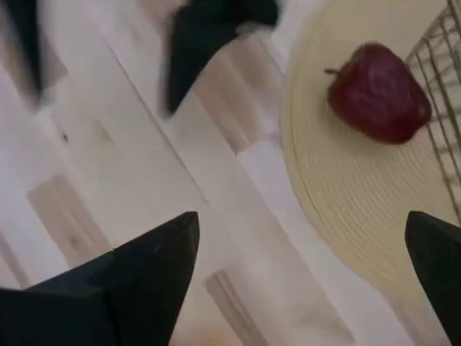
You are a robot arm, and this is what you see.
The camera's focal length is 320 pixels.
Operator: Tell me if the dark red apple at (379, 91) is wider than 6 inches. (yes/no)
Robot: no
Operator: Find the distance between the dark red apple at (379, 91) and the camera. I need it in inches.
Robot: 10 inches
